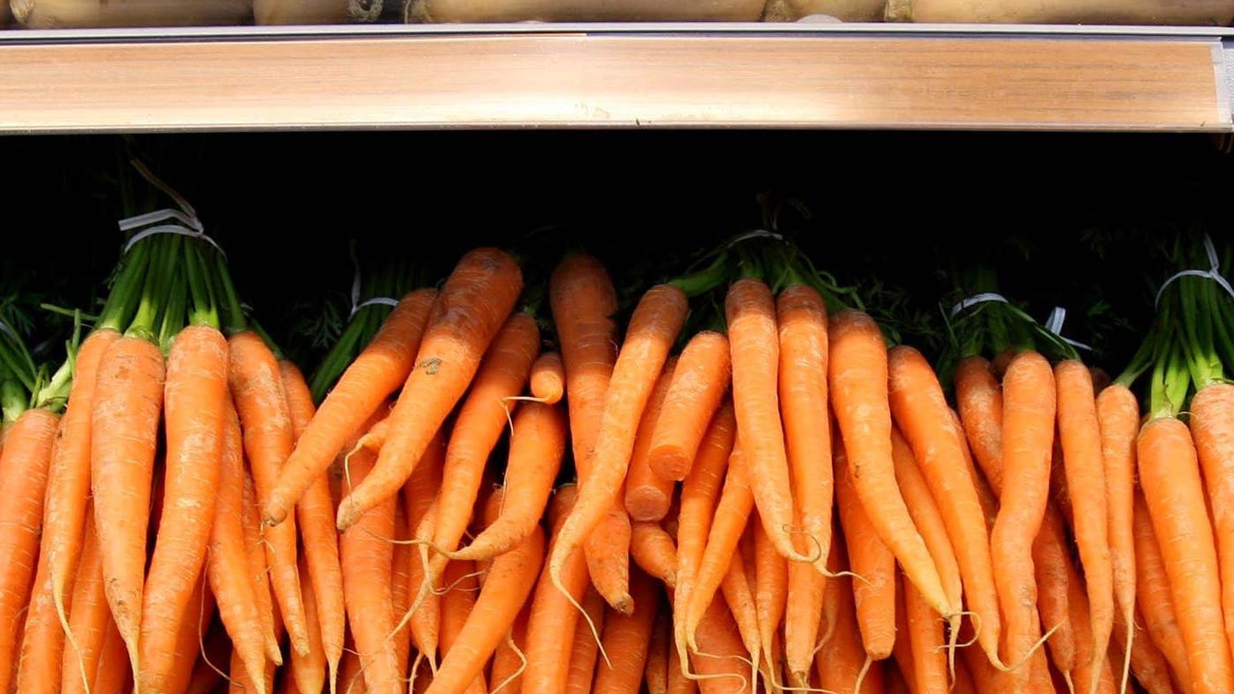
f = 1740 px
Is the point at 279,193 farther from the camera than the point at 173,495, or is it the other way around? The point at 279,193.
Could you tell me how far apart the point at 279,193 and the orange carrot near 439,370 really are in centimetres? 19.8 centimeters.
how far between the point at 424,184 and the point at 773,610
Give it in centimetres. 30.1 centimeters.
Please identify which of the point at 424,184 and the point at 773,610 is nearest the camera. The point at 773,610.
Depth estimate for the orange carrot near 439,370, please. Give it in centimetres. 72.1 centimeters.
